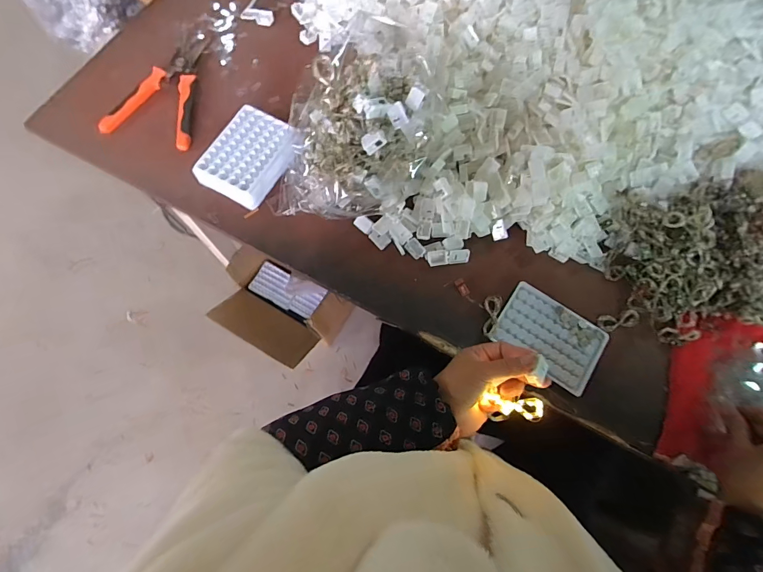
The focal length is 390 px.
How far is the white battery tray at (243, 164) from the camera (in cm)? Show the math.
Edges: (277, 118), (219, 193)
True size parallel to the image plane ≈ 13.3 cm
Size in the image = √((277 - 219)² + (193 - 118)²) = 95 px
Depth = focal length × true size / size in the image = 390 × 13.3 / 95 = 54.6 cm
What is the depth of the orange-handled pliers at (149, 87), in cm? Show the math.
Edges: (204, 36), (179, 151)
True size parallel to the image plane ≈ 17.9 cm
Size in the image = √((204 - 179)² + (151 - 36)²) = 118 px
Depth = focal length × true size / size in the image = 390 × 17.9 / 118 = 59.2 cm
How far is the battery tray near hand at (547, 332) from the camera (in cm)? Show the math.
Edges: (502, 308), (596, 366)
True size parallel to the image plane ≈ 14.1 cm
Size in the image = √((596 - 502)² + (366 - 308)²) = 110 px
Depth = focal length × true size / size in the image = 390 × 14.1 / 110 = 50.0 cm
